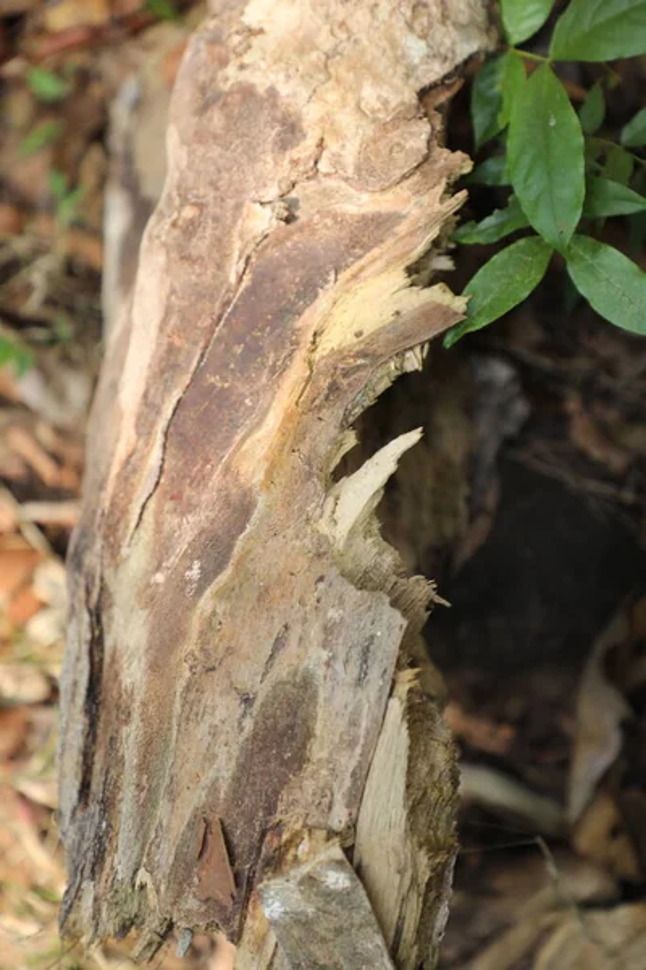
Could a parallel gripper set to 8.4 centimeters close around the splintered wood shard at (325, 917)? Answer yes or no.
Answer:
yes
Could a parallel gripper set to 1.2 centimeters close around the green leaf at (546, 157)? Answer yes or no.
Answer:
no
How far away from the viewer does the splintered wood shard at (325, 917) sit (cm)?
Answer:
about 42.3 centimeters
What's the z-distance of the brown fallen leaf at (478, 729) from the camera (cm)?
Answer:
about 68.3 centimeters
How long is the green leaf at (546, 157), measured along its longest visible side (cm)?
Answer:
about 6.2 centimeters
